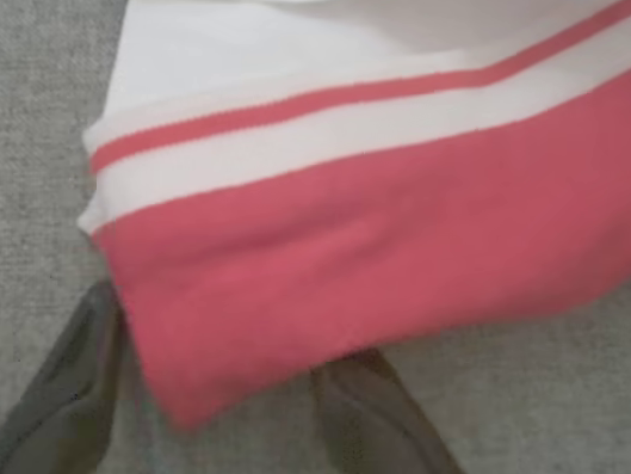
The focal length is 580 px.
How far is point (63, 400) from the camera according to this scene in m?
0.073

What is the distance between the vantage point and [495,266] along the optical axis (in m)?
0.093

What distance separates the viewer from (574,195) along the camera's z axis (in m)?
0.100

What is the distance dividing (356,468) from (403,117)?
0.187 feet

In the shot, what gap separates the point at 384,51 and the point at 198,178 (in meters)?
0.045

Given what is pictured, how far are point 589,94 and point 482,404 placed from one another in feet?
0.191

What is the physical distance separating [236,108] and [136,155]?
0.019 meters

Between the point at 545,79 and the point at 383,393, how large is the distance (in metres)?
0.067

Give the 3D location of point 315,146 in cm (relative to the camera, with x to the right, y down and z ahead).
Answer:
(0.0, -1.5, 9.7)

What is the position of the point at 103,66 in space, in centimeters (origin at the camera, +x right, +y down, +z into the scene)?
(-4.1, -3.4, 10.9)

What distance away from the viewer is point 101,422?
0.256ft

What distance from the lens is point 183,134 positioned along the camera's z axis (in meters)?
0.093

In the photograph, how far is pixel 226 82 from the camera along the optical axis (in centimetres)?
10.0

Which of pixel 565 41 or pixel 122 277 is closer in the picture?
pixel 122 277

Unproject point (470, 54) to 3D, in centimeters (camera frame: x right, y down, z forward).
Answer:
(2.8, -3.3, 11.3)

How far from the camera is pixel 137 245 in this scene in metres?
0.086

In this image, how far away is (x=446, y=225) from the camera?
3.76 inches

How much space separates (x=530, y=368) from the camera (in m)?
0.113

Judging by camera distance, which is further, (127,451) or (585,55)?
(585,55)

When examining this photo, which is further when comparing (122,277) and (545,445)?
(545,445)

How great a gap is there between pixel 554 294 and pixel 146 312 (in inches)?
2.45
